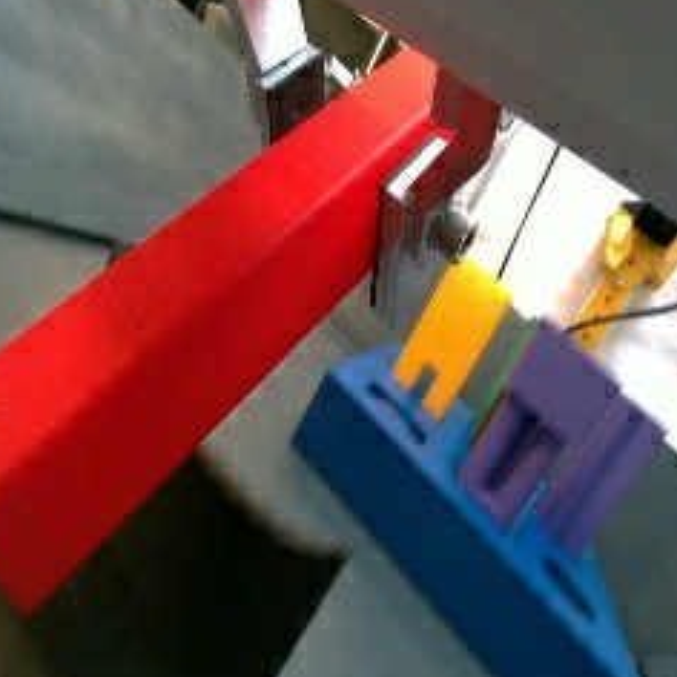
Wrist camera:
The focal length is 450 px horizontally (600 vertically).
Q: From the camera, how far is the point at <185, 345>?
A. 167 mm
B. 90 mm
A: B
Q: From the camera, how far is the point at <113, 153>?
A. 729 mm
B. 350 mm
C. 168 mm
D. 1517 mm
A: B
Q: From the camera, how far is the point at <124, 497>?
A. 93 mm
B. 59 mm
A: A
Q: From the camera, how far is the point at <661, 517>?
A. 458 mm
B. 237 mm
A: A
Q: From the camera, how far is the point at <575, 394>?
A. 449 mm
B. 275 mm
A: B
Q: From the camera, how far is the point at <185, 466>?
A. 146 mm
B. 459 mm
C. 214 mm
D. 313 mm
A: A
